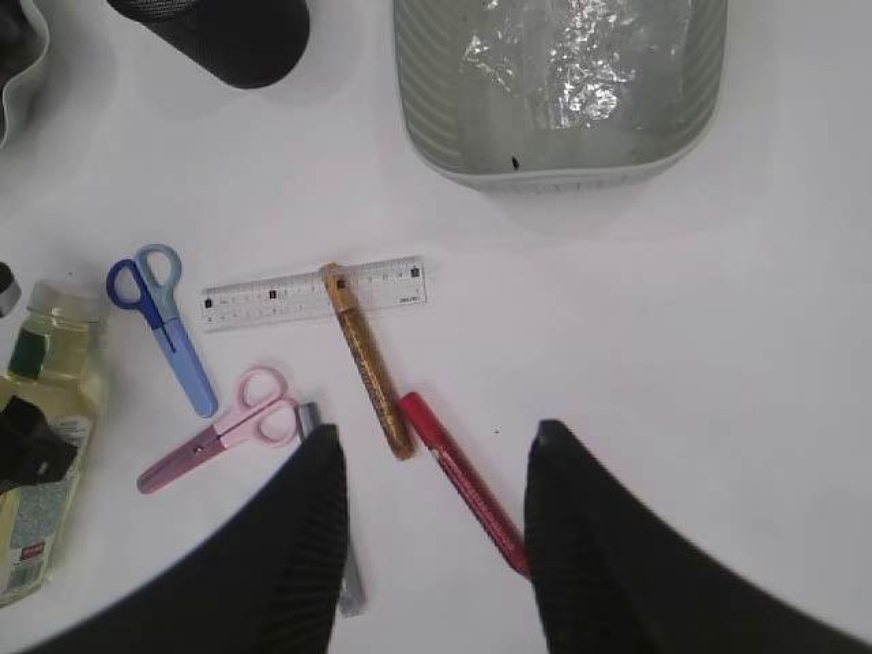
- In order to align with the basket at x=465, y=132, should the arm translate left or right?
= right
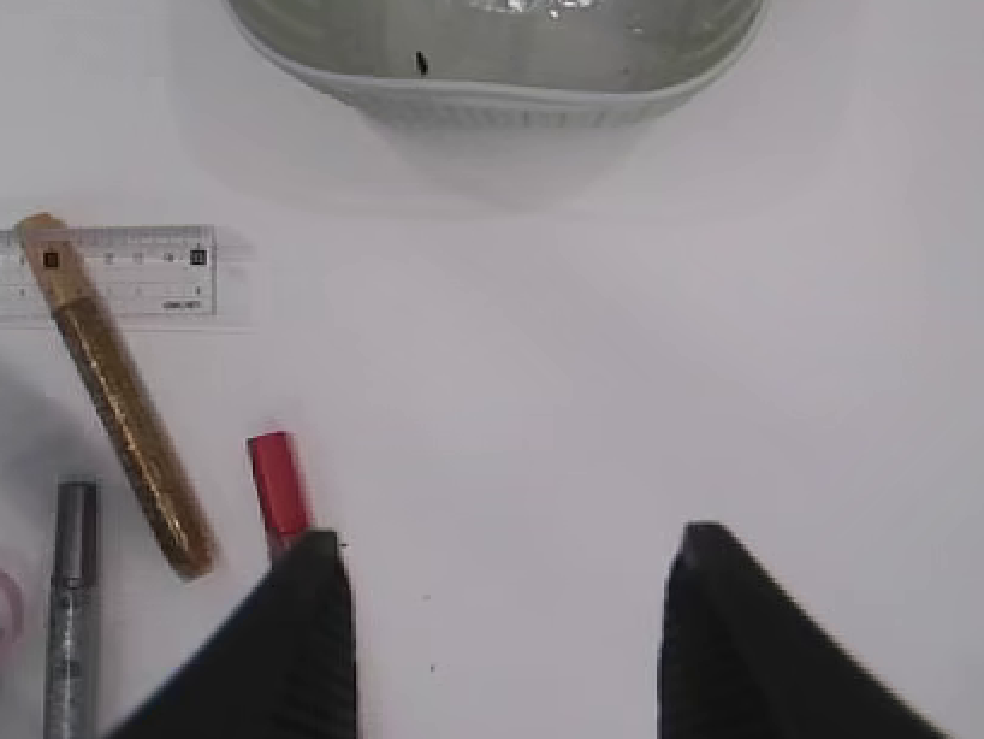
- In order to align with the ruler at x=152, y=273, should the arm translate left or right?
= left
